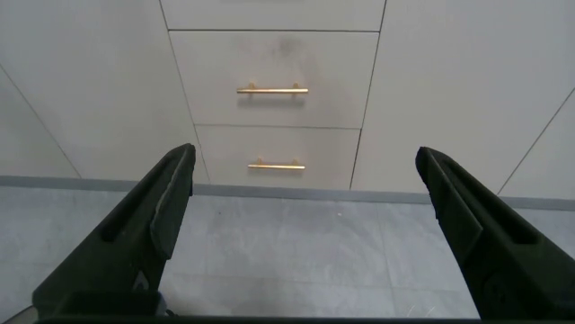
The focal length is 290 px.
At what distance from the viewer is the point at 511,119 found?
2.320ft

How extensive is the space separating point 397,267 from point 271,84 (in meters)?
0.597

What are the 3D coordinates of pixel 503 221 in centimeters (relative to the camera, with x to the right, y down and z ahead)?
(6.3, 1.8, 8.4)

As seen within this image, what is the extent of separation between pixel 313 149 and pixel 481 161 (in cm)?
47.6

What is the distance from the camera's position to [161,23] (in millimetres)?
565

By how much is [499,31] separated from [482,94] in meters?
0.144

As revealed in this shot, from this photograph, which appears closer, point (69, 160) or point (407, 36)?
point (407, 36)

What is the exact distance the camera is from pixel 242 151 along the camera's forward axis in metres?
0.793

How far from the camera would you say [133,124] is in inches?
29.57

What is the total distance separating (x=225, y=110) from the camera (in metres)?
0.697

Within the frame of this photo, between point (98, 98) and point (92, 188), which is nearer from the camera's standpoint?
point (98, 98)

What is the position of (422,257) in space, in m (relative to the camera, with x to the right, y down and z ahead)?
(0.389, 0.275, 0.825)

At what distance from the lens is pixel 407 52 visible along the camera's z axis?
60.0cm

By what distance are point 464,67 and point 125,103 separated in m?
0.772

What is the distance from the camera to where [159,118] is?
0.729 metres

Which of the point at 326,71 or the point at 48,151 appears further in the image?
the point at 48,151

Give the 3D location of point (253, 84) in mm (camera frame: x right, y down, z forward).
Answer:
(-70, -169, 648)

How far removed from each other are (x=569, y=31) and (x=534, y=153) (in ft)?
1.126

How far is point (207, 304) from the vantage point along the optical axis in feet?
2.484

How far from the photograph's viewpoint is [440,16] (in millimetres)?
550

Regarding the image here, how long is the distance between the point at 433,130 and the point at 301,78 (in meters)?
0.368
